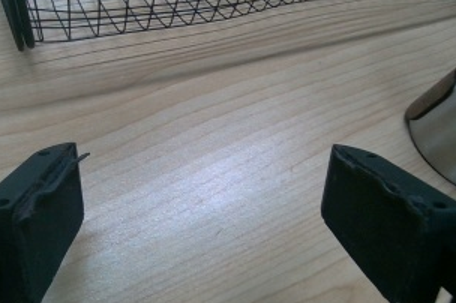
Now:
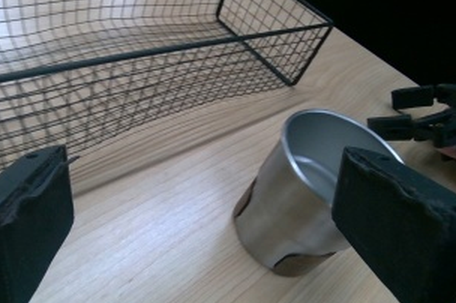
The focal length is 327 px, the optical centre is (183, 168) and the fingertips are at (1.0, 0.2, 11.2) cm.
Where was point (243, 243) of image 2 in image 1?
[421, 153]
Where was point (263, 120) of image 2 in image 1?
[427, 25]
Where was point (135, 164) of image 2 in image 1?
[283, 47]
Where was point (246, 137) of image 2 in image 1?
[409, 39]
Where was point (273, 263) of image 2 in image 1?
out of view
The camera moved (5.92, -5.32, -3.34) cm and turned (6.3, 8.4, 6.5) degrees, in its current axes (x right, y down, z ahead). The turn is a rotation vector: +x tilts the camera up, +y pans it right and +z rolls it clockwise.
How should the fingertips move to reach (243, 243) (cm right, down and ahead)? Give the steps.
Same point in image 1: (421, 153)
Lens distortion: small
With the camera's turn undone = (421, 153) rotated by (-6.3, -8.4, -6.5) degrees = (353, 167)
Parallax in x = 353 - 243 = 110 px
Pixels from centre = 353 - 183 = 170 px
Depth = (focal length * move right - pixels from centre * move ahead) / parallax = (327 * 5.92 - 170 * (-3.34)) / 110 = (1935.84 - (-567.8)) / 110 = 2503.64 / 110 = 22.8 cm
Right of the camera = (x - centre x) * depth / focal length = (243 - 183) * 22.8 / 327 = 4.2 cm
Down from the camera = (y - centre y) * depth / focal length = (243 - 168) * 22.8 / 327 = 5.2 cm
Offset = (right, down, depth) - fingertips = (4.2, 5.2, 22.8) - (1.0, 0.2, 11.2) = (3.2, 5.0, 11.6) cm
Would closing now pinch that exact spot? no
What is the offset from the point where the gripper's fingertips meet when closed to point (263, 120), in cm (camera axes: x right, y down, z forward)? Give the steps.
Same point in image 1: (427, 25)
Lens distortion: small
With the camera's turn undone = (427, 25) rotated by (-6.3, -8.4, -6.5) degrees = (338, 55)
Parallax in x = 338 - 263 = 75 px
Pixels from centre = 338 - 183 = 155 px
Depth = (focal length * move right - pixels from centre * move ahead) / parallax = (327 * 5.92 - 155 * (-3.34)) / 75 = (1935.84 - (-517.7)) / 75 = 2453.54 / 75 = 32.7 cm
Right of the camera = (x - centre x) * depth / focal length = (263 - 183) * 32.7 / 327 = 8.0 cm
Down from the camera = (y - centre y) * depth / focal length = (120 - 168) * 32.7 / 327 = -4.8 cm
Offset = (right, down, depth) - fingertips = (8.0, -4.8, 32.7) - (1.0, 0.2, 11.2) = (7.0, -5.0, 21.5) cm
Would closing now pinch that exact spot? no
